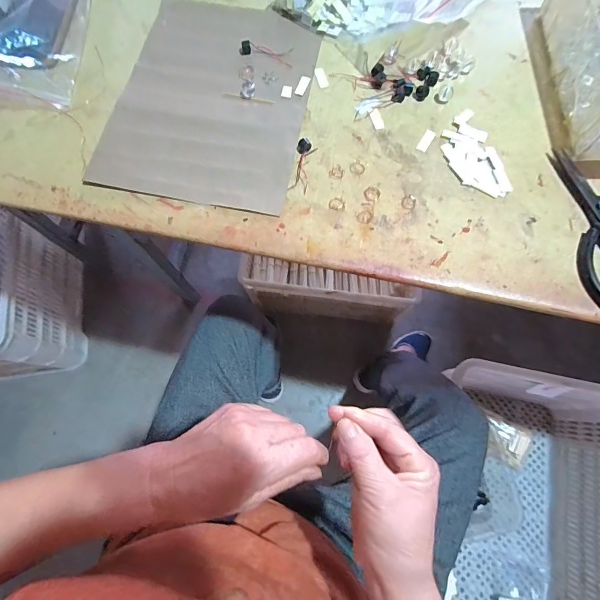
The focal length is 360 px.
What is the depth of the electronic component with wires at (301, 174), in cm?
37.5
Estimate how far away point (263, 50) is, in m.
0.420
